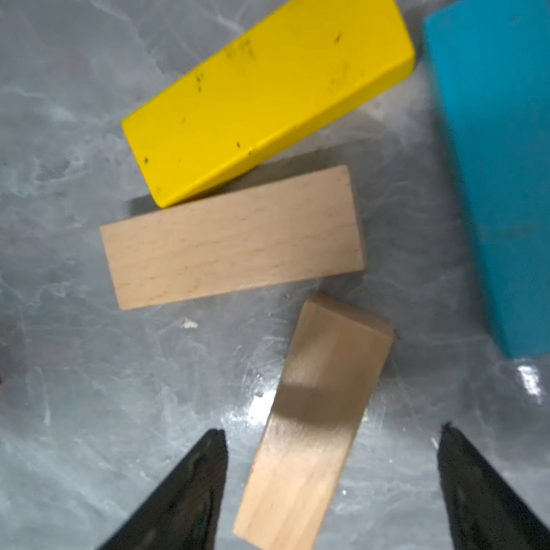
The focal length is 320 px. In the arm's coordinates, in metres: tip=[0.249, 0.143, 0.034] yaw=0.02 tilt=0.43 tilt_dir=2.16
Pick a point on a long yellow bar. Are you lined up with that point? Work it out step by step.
Long yellow bar: pixel (329, 50)
Spot straight below the gripper: (325, 432)
Error right in the image ~ -0.001 m
Error up in the image ~ 0.107 m
Image right, in the arm's axes = (cos(yaw), sin(yaw)) = (cos(0.02), sin(0.02)) = (1.000, 0.020)
Image up, in the arm's axes = (-sin(yaw), cos(yaw)) = (-0.020, 1.000)
Move = error right * image right + error up * image up = -0.001 * (1.000, 0.020) + 0.107 * (-0.020, 1.000) = (-0.003, 0.107) m
New position = tip + move = (0.249, 0.143) + (-0.003, 0.107) = (0.246, 0.250) m
Length of the move = sqrt((-0.003)**2 + 0.107**2) = 0.107 m
Lined up (within 0.02 m)? 0.107 >= 0.02, so no
